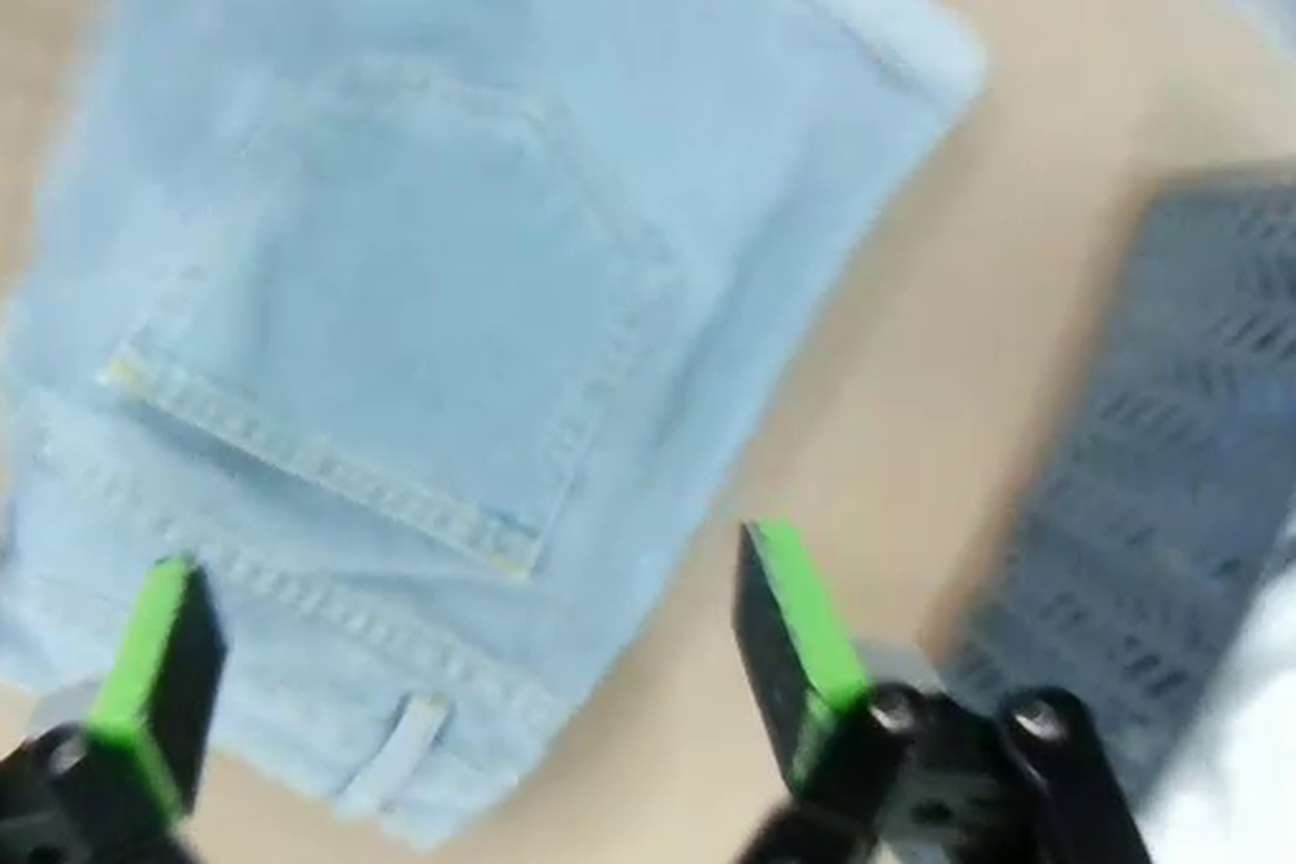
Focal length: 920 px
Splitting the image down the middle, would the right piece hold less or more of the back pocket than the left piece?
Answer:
less
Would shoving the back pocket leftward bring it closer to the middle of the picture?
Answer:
no
